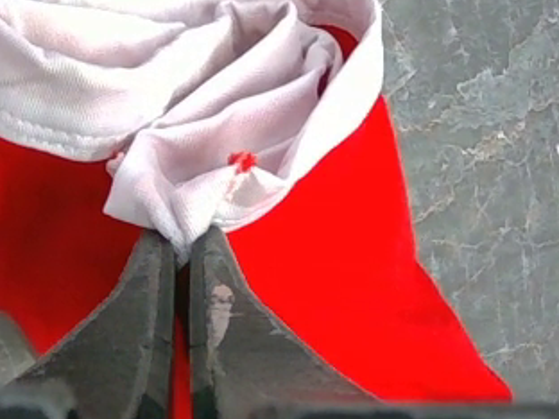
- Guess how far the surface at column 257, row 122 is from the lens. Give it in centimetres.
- About 16.1 centimetres
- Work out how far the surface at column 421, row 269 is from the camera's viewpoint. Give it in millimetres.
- About 234 millimetres
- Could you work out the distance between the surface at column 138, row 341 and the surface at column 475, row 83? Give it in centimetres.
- About 20.1 centimetres
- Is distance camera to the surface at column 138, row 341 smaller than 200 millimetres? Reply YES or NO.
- YES
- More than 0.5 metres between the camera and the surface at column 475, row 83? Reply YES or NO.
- NO
